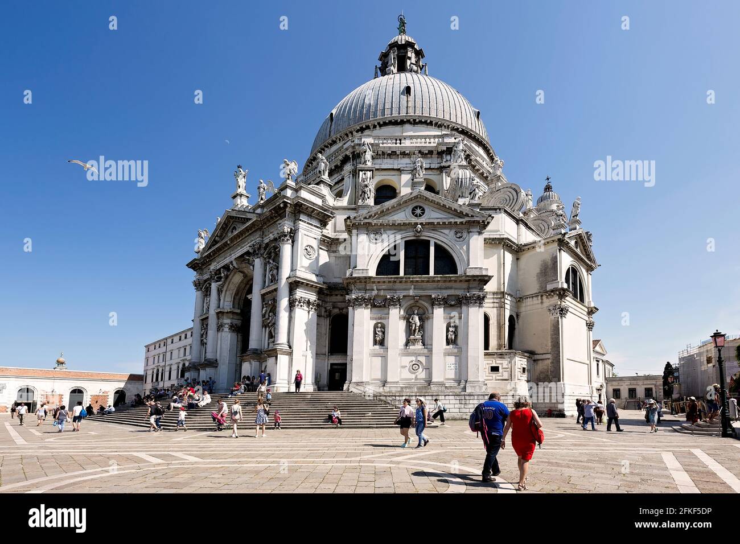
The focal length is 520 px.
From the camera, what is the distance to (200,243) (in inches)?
1929

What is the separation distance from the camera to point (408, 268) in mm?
32969

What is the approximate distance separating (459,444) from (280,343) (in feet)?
58.8

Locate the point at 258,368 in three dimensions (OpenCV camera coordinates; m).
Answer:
(-7.60, 6.59, 35.28)

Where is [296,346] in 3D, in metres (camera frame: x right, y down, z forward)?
(-4.74, 4.82, 33.22)

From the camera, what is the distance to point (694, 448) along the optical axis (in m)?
16.6

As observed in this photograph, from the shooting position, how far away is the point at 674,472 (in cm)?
1131

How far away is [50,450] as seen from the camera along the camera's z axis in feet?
53.9

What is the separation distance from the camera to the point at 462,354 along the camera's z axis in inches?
1222

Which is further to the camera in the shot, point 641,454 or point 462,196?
point 462,196

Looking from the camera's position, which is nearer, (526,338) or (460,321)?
(460,321)

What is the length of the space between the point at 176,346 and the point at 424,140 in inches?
1907

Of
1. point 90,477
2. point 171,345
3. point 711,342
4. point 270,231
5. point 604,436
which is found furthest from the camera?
point 171,345

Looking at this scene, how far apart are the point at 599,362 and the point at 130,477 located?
165 feet

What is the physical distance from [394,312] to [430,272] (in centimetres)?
335

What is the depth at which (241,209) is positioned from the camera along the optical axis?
137 ft

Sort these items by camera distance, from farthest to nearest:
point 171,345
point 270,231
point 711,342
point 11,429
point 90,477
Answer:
point 171,345 > point 711,342 > point 270,231 > point 11,429 > point 90,477

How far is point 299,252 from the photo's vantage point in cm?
3466

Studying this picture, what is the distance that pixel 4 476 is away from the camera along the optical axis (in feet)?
35.2

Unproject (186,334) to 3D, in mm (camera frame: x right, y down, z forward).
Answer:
(-25154, 8541, 70750)

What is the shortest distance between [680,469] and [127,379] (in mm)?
75425

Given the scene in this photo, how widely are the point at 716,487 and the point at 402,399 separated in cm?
2108

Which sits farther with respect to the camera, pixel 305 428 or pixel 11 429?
pixel 11 429
